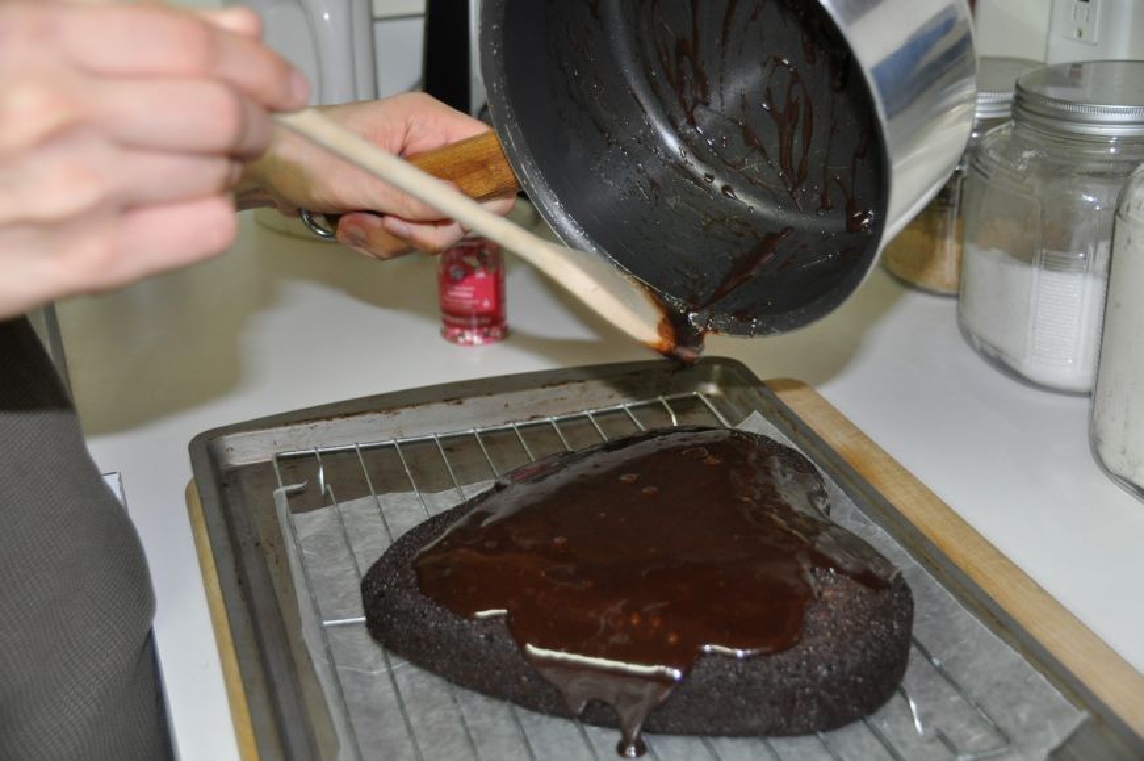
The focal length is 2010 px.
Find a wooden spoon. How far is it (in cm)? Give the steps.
Position in the image: (508, 235)
Edges: (276, 117), (694, 358)
Apparent span = sqrt((694 - 276)^2 + (358 - 117)^2) = 482 px
Physical span ≈ 20.6 cm
Distance from the camera = focal length * physical span / apparent span = 2010 * 20.6 / 482 = 85.9 cm
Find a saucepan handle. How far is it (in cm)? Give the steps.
Position in the image: (451, 167)
Edges: (304, 222), (506, 157)
Apparent span = sqrt((506 - 304)^2 + (222 - 157)^2) = 212 px
Physical span ≈ 10.1 cm
Distance from the camera = focal length * physical span / apparent span = 2010 * 10.1 / 212 = 95.8 cm
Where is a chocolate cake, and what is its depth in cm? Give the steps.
Position in the image: (650, 593)
Edges: (367, 577), (910, 605)
Apparent span = sqrt((910 - 367)^2 + (605 - 577)^2) = 544 px
Physical span ≈ 23.4 cm
Distance from the camera = focal length * physical span / apparent span = 2010 * 23.4 / 544 = 86.5 cm
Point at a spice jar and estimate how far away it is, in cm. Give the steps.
Position in the image: (945, 214)
Edges: (916, 285), (1010, 59)
Apparent span = sqrt((1010 - 916)^2 + (285 - 59)^2) = 245 px
Physical span ≈ 14.6 cm
Distance from the camera = focal length * physical span / apparent span = 2010 * 14.6 / 245 = 119.8 cm
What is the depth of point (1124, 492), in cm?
100.4
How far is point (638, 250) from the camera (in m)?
0.958
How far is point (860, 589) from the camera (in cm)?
86.0
